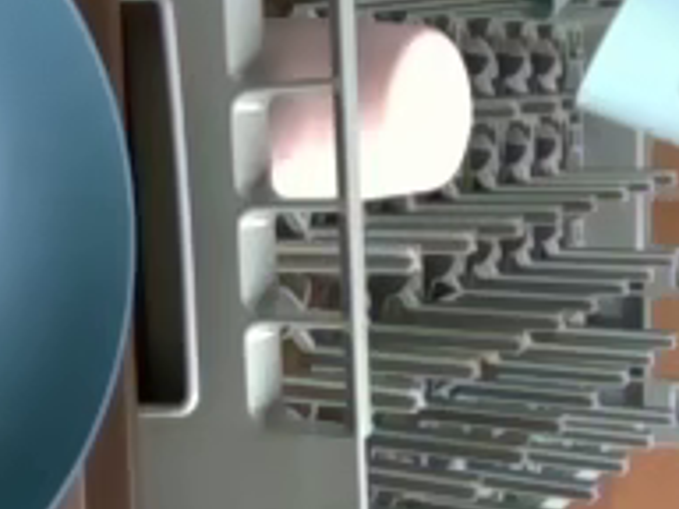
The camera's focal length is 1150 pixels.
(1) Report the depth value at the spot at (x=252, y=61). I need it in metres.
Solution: That's 0.387 m.
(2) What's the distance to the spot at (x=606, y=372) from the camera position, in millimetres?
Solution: I'd estimate 722 mm.
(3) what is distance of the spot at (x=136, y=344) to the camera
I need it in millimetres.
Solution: Close to 410 mm.
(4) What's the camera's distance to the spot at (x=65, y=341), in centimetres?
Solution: I'd estimate 34.6 cm.
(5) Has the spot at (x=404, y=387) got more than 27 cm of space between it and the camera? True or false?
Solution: True.
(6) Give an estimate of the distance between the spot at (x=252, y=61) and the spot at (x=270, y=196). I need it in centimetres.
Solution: My estimate is 4.5 cm.
